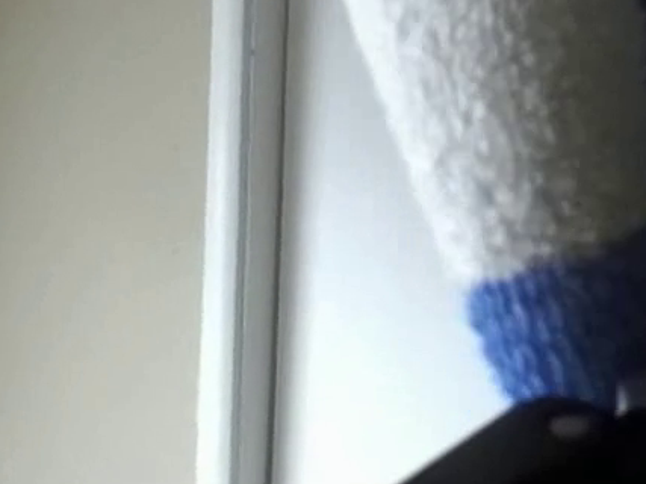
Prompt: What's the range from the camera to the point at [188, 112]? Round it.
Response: 126 cm

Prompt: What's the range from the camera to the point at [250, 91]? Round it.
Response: 119 cm

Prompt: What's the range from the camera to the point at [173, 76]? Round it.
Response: 127 cm

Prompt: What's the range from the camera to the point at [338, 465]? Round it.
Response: 115 cm

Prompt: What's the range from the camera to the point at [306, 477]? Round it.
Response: 116 cm

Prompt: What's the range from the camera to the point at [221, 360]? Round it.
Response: 118 cm

